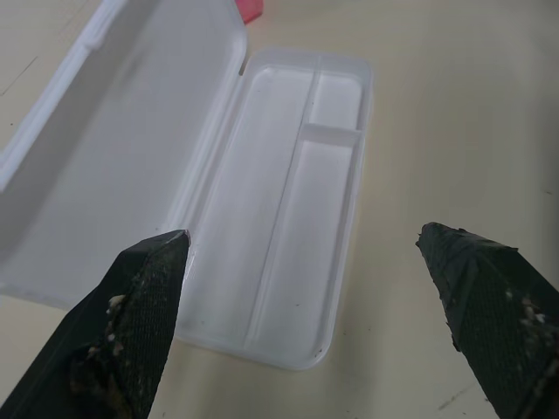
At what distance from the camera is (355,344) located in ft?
0.556

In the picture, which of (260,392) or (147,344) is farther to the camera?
(260,392)

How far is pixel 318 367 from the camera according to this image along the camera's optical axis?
0.167 metres

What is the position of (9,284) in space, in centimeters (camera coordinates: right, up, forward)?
(-8.8, -2.4, 11.1)

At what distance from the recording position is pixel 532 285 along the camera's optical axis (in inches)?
2.62

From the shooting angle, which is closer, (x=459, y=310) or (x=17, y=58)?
(x=459, y=310)

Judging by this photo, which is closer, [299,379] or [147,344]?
[147,344]

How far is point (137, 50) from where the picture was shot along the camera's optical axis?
0.153 meters

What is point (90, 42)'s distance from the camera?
0.406 feet

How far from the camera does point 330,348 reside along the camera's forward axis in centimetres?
16.9

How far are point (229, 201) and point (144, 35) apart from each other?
3.73 inches

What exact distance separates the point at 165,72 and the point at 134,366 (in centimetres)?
15.2

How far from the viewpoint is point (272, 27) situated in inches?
10.41

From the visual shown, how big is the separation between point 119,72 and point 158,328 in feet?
0.377

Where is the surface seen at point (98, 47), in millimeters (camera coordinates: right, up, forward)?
(-68, 61, 127)

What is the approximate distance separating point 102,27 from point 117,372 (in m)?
0.124

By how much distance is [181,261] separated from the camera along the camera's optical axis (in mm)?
96

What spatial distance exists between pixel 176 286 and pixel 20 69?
28.9 cm

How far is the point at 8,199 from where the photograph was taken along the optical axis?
4.19 inches

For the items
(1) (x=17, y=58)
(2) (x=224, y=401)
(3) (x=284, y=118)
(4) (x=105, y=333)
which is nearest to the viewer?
(4) (x=105, y=333)

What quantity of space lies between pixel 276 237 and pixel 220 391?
0.082 meters

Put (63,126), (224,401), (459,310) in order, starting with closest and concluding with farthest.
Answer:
(459,310) < (63,126) < (224,401)

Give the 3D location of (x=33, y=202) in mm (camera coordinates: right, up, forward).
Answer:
(-83, 3, 115)
